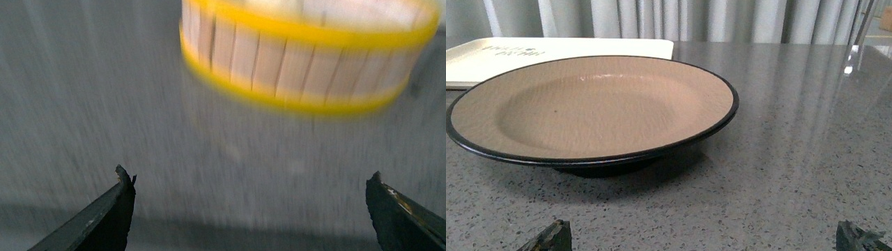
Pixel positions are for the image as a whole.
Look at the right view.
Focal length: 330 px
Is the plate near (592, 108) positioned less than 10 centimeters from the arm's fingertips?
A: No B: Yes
A
